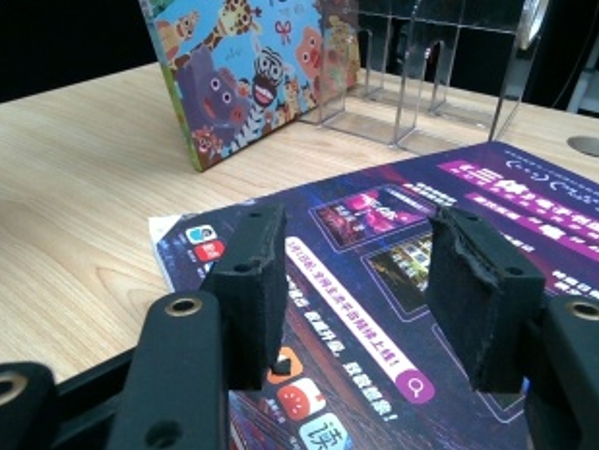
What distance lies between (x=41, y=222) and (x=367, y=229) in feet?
0.736

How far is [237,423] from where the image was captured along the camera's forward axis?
131mm

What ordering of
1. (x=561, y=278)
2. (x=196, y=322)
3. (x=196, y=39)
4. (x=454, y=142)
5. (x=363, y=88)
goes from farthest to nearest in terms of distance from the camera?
(x=363, y=88) > (x=454, y=142) > (x=196, y=39) > (x=561, y=278) > (x=196, y=322)

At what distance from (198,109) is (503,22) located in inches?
11.25

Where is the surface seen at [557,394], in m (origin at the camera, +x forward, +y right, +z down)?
(0.063, 0.040, 0.027)

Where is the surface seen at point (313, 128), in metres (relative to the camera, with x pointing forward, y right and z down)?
(0.420, 0.014, -0.096)

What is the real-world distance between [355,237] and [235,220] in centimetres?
6.4

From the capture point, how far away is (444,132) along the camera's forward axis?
0.410m

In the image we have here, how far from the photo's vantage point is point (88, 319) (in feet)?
0.734

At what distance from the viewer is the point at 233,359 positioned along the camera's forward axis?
0.080 metres

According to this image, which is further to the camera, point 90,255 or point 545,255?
point 90,255

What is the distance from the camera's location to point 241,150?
1.252 feet

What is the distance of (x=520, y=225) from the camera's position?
214mm

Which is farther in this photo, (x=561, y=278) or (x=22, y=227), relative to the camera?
(x=22, y=227)

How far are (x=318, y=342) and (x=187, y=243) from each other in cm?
8.7

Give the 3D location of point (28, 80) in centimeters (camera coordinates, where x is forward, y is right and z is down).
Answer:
(92.7, -57.6, -30.8)

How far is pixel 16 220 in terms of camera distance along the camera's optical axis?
0.297 metres

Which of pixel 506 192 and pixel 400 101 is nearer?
pixel 506 192

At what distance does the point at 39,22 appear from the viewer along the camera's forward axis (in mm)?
914

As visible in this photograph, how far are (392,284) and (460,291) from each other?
0.301 ft

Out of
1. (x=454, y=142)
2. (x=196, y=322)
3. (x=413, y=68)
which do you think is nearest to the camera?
(x=196, y=322)

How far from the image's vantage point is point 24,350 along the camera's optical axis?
20.9 centimetres
